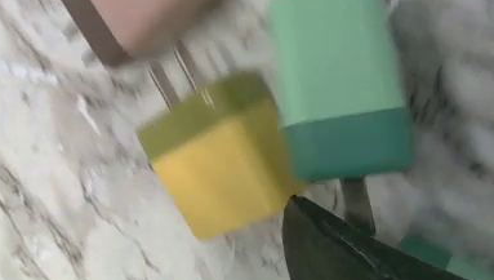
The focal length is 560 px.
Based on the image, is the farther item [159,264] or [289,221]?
[159,264]

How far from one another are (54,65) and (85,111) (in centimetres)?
2.6

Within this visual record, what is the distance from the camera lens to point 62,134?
0.818 feet

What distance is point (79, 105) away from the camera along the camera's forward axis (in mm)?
238

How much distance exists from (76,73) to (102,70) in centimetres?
1.6

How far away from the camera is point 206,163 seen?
176 millimetres

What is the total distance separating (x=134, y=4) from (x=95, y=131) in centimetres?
8.1

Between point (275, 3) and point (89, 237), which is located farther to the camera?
point (89, 237)

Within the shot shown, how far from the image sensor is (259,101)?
0.177 metres

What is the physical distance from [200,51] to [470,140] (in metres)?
0.089

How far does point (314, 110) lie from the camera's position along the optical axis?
0.467 ft

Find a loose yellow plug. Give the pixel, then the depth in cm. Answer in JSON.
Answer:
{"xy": [222, 156], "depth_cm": 17.3}

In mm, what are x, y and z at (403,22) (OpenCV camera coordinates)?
(42, -32, 164)

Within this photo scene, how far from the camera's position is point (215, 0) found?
7.40 inches

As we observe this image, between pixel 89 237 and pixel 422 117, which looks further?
pixel 89 237

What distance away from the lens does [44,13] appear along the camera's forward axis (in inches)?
9.17

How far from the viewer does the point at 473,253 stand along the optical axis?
0.567ft

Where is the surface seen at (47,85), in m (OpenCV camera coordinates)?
(-0.091, -0.025, 0.245)
